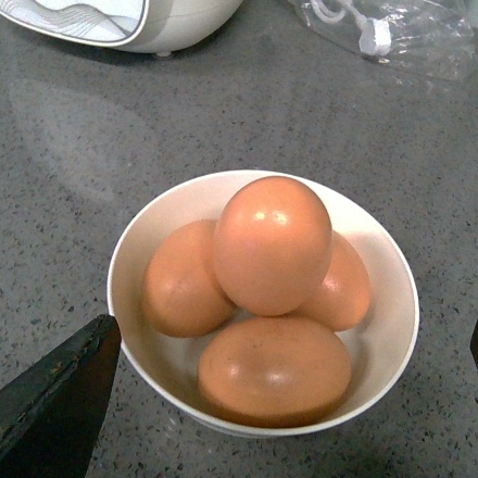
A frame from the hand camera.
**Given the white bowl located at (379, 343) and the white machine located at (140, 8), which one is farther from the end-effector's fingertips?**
The white machine

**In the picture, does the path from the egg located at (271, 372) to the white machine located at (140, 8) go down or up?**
Up

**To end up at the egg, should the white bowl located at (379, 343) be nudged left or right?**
Left

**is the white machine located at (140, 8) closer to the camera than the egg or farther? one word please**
Farther

